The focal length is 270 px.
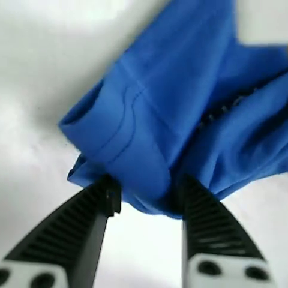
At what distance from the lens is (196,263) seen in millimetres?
76

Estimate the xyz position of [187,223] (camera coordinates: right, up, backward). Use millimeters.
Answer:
(16, -29, -98)

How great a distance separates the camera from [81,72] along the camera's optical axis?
0.520ft

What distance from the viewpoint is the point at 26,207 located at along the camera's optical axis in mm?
201

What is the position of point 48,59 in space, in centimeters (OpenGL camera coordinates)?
(-5.4, 4.9, -15.4)

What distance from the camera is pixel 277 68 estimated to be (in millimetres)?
156

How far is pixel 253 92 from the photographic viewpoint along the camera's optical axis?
0.504ft

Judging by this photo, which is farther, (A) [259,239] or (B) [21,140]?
(A) [259,239]

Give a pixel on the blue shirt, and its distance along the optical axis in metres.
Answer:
[182,108], 0.148 metres

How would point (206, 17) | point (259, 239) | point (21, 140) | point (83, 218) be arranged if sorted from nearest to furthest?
point (83, 218)
point (206, 17)
point (21, 140)
point (259, 239)

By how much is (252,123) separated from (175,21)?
0.228 feet

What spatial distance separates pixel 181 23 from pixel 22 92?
100 mm

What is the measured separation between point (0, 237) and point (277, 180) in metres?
0.22

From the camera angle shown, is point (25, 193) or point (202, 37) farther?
point (25, 193)

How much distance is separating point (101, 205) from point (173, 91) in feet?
0.24

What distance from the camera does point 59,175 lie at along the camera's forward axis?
0.623 ft

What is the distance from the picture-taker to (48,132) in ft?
0.57

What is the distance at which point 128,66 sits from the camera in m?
0.15
